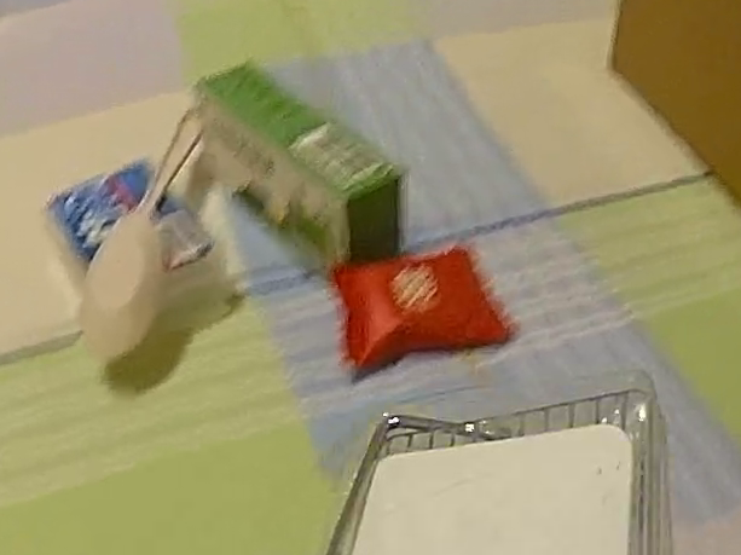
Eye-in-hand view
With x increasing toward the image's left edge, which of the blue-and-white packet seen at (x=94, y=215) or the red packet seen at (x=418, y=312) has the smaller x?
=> the red packet
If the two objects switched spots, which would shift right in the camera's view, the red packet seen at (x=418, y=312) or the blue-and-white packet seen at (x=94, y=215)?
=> the blue-and-white packet
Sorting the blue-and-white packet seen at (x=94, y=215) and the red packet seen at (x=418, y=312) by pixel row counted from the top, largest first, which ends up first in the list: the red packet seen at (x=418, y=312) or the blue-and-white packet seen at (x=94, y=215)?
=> the red packet
